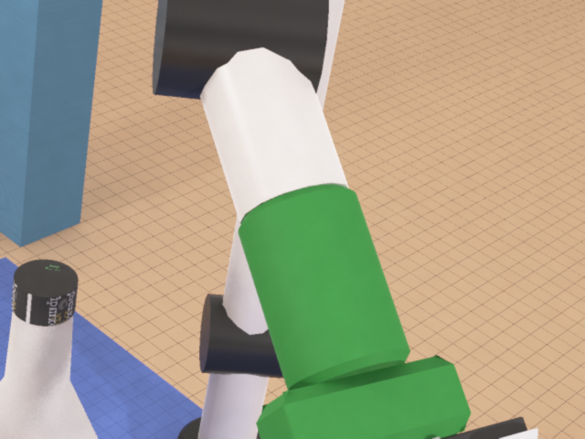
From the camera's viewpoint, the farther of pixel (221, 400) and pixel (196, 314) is pixel (196, 314).
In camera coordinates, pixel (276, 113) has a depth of 45 centimeters.
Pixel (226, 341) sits 85 centimeters from the camera.
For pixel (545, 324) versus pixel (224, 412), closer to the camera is pixel (224, 412).
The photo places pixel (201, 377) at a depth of 204 centimeters.
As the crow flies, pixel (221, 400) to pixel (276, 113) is 47 centimeters.
